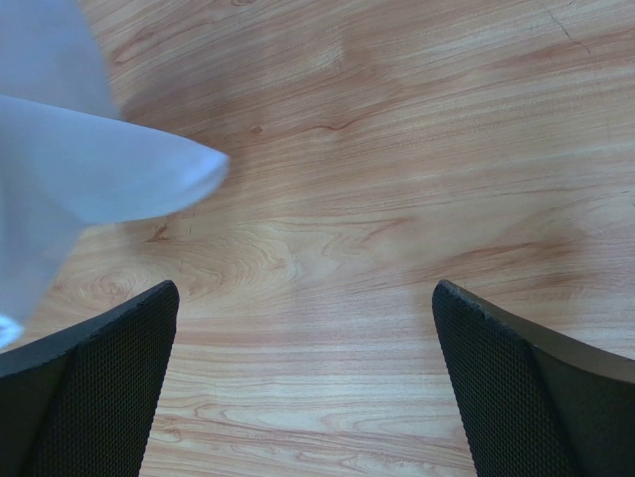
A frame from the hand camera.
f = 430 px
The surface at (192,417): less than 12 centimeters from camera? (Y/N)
N.

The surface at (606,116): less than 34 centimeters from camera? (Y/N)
Y.

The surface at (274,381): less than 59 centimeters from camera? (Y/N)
Y.

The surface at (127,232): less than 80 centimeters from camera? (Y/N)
Y.

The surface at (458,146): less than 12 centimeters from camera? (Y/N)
N.

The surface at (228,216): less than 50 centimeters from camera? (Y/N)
Y.

